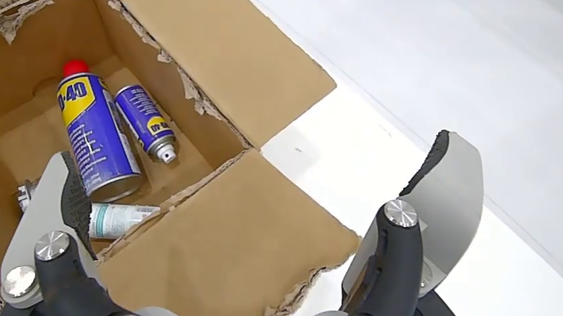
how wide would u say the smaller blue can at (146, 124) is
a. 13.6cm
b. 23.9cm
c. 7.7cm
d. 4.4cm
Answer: d
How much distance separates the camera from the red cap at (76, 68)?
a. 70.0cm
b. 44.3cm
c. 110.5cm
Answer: b
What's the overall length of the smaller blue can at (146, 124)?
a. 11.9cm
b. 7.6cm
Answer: a
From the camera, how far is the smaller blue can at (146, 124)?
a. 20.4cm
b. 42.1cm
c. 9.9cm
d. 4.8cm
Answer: b
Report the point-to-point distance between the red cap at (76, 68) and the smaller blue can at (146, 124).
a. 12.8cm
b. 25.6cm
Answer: a
